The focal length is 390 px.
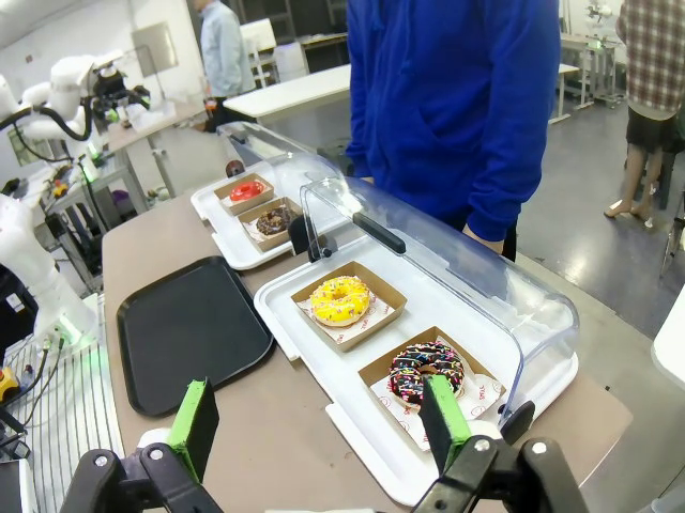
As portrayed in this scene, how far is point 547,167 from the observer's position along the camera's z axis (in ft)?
8.937

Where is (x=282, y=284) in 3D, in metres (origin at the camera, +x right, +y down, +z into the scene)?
(-0.105, 0.035, 0.664)

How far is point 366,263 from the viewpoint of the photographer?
703mm

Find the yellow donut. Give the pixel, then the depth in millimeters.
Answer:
(340, 300), 592 millimeters

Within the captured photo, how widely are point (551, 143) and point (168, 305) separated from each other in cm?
341.7

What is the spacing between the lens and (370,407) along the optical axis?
18.37 inches

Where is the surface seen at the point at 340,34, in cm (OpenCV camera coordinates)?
(-2.4, -279.3, 412.4)

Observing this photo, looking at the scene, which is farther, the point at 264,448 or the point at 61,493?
the point at 61,493

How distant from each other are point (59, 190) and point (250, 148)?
1399 millimetres

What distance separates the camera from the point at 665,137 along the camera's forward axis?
5.015 feet

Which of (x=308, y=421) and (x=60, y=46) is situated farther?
(x=60, y=46)

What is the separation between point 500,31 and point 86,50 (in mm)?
4351

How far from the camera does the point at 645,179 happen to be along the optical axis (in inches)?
77.20

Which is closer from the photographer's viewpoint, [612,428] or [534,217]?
[612,428]

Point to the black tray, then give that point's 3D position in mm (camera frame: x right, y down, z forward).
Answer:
(189, 330), at (-270, 117, 642)

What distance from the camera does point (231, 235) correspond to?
859 millimetres

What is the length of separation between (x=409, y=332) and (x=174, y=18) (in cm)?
435.4

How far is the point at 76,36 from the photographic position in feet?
9.363

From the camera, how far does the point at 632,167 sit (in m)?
1.787
